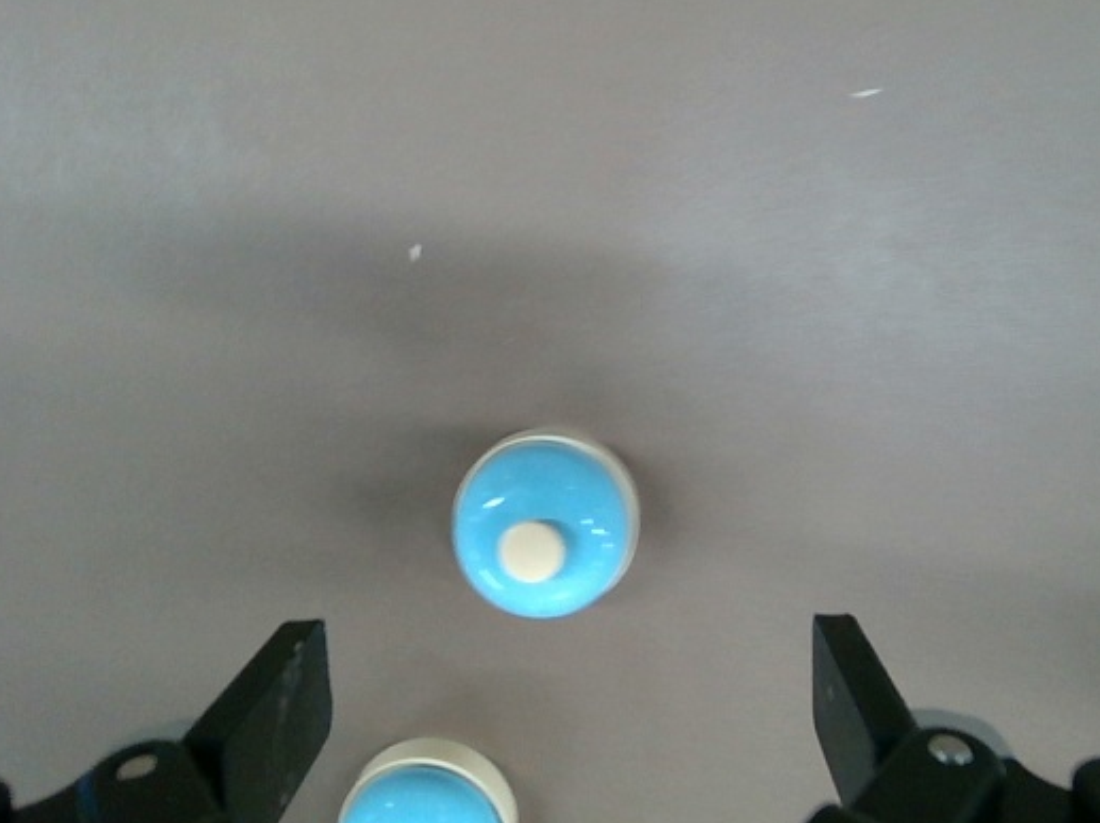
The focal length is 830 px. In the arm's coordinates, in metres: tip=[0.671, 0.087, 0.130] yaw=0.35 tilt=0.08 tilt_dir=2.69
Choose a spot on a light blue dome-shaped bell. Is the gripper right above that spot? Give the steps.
Light blue dome-shaped bell: pixel (545, 509)
Spot straight below the gripper: (605, 501)
Offset right in the picture ≈ -0.018 m
Offset up in the picture ≈ -0.001 m
Picture right, in the arm's axes = (cos(yaw), sin(yaw)) = (cos(0.35), sin(0.35)) = (0.939, 0.343)
Picture up, in the arm's axes = (-sin(yaw), cos(yaw)) = (-0.343, 0.939)
Move = offset right × picture right + offset up × picture up = -0.018 × (0.939, 0.343) + (-0.001) × (-0.343, 0.939) = (-0.017, -0.007) m
Target = tip + move = (0.671, 0.087) + (-0.017, -0.007) = (0.654, 0.080) m
Length of the move = √((-0.017)² + (-0.007)²) = 0.018 m
Lined up (within 0.02 m)? 0.018 < 0.02, so yes
